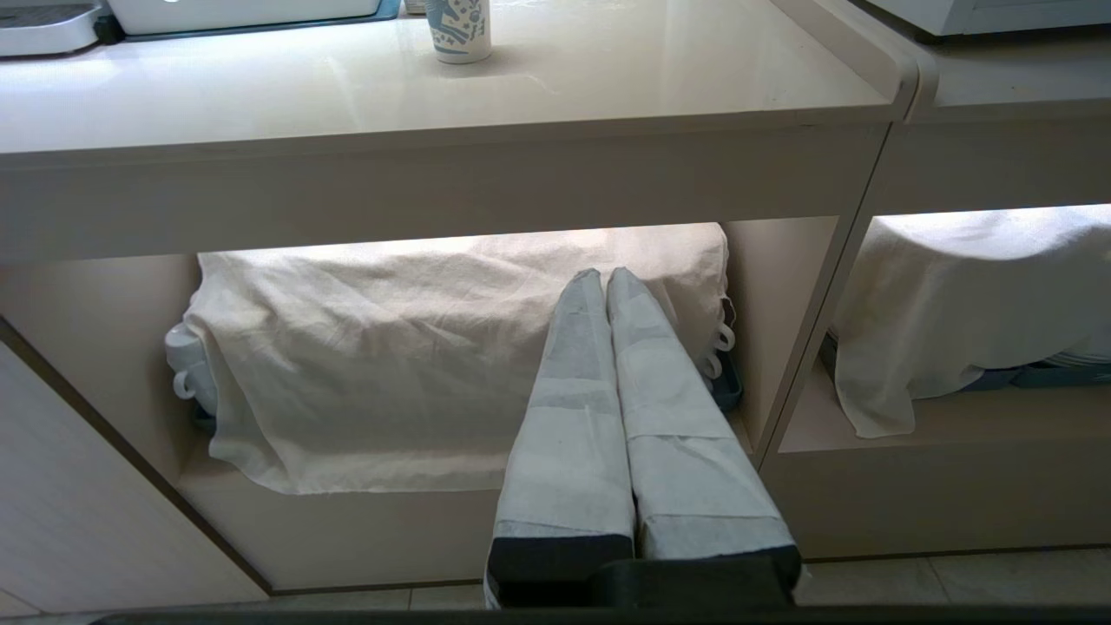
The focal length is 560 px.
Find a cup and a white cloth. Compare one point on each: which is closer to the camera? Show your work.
Cup: pixel (461, 50), depth ≈ 51.8 cm
White cloth: pixel (977, 292), depth ≈ 71.4 cm
Comparison: 51.8 < 71.4
Answer: cup
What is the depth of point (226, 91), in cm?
49.9
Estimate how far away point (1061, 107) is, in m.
0.435
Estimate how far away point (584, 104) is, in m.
0.446
